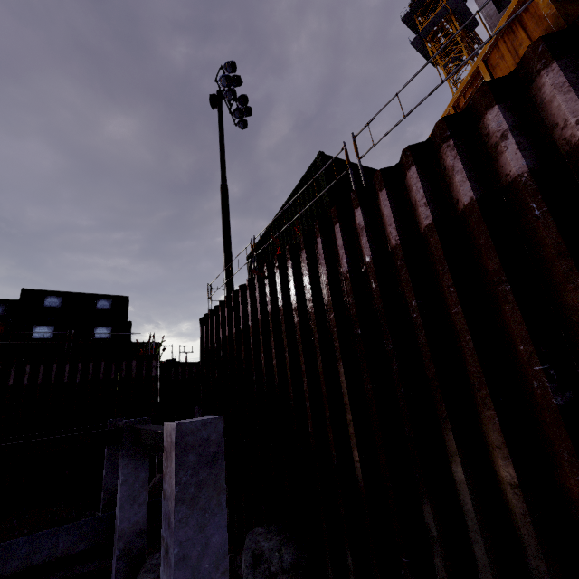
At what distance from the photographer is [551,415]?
99.7 inches

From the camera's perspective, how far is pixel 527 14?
3.87m

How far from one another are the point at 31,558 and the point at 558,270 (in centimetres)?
1177

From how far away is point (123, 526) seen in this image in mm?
6617

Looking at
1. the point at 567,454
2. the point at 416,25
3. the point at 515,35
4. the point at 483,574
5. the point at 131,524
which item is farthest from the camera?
the point at 416,25

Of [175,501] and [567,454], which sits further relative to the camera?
[175,501]

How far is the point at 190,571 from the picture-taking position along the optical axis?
10.2ft

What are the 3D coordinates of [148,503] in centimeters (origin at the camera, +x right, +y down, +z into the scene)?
(-424, 646, 873)

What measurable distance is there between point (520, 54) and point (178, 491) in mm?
7158

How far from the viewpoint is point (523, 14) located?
3.93 metres

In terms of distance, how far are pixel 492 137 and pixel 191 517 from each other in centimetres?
540

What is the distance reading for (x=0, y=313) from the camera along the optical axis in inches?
765

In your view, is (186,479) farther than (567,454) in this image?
Yes

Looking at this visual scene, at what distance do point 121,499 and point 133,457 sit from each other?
863 millimetres

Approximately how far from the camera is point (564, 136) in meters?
2.70

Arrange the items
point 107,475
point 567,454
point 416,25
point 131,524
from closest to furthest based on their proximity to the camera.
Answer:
point 567,454 → point 131,524 → point 107,475 → point 416,25

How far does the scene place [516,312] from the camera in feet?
9.22

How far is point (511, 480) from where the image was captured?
272 centimetres

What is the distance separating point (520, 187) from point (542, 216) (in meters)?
0.38

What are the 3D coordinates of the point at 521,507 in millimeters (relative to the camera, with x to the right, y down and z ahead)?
(2115, 1983, 2639)

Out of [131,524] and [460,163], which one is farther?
[131,524]

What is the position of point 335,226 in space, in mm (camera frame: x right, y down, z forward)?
(804, -1106, 5094)

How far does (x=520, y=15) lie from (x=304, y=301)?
525 cm
